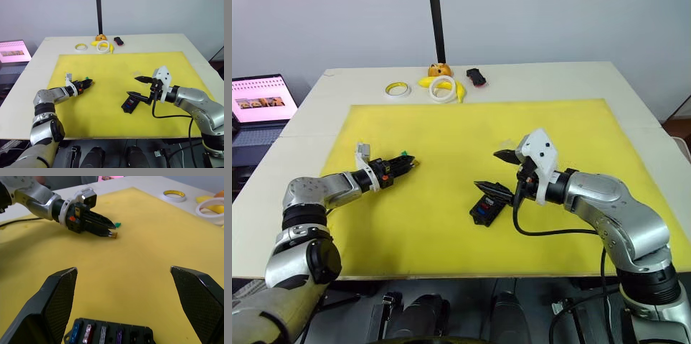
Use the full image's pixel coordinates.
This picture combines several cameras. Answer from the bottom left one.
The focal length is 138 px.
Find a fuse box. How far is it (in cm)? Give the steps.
Location: (108, 331)
Edge pixels: (70, 330), (152, 330)
Size in the image = 152 - 70 = 82 px
Actual size ≈ 9.6 cm
Distance from the camera = focal length × actual size / size in the image = 138 × 9.6 / 82 = 16.2 cm
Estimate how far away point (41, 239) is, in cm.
31.4
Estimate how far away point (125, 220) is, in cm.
37.6
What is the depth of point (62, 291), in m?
0.073
